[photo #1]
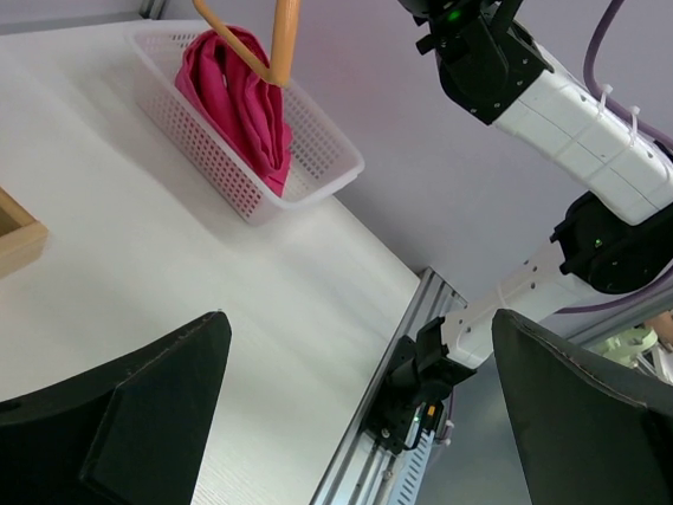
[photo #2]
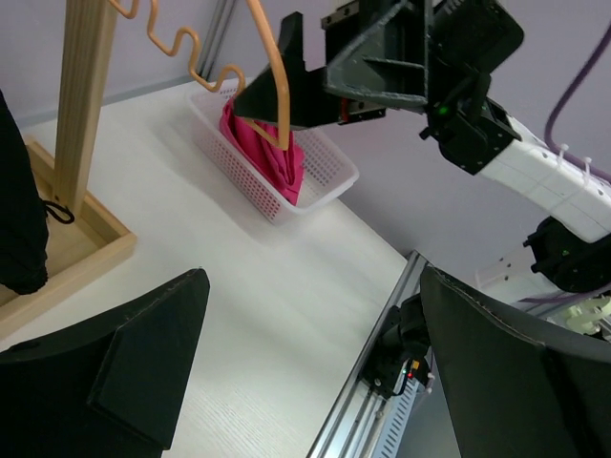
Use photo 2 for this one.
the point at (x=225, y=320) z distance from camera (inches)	24
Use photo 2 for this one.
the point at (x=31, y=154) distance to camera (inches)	22
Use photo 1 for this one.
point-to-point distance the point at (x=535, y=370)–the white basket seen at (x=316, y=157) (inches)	30
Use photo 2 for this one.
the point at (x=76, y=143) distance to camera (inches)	18
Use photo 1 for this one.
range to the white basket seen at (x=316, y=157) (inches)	33
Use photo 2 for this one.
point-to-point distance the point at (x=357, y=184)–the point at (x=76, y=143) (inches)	25
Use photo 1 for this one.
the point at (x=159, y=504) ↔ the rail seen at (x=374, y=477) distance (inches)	22
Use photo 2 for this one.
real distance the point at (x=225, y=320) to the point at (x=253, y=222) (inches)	9
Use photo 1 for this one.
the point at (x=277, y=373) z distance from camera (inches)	23
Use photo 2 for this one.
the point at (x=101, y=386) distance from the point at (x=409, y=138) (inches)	32
